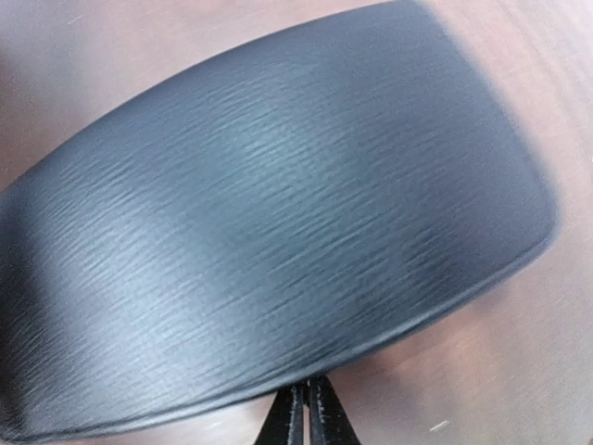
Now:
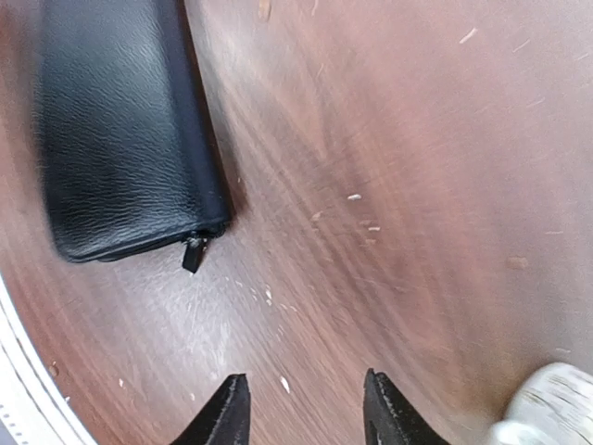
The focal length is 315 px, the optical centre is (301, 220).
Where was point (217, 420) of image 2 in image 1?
on the gripper
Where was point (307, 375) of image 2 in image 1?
out of view
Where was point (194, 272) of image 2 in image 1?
out of view
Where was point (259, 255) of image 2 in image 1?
out of view
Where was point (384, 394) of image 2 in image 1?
on the gripper
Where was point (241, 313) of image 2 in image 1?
out of view
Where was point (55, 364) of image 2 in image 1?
out of view
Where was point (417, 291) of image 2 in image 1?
out of view
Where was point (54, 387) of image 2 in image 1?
out of view
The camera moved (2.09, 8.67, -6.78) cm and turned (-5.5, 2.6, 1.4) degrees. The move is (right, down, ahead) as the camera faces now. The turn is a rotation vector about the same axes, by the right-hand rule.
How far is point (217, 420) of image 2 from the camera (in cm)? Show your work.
Match in image 1: it moves with the camera, so can't triangulate
Estimated depth ≈ 6.5 cm
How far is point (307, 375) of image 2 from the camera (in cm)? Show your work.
Match in image 1: out of view, so can't triangulate
Estimated depth ≈ 18.3 cm
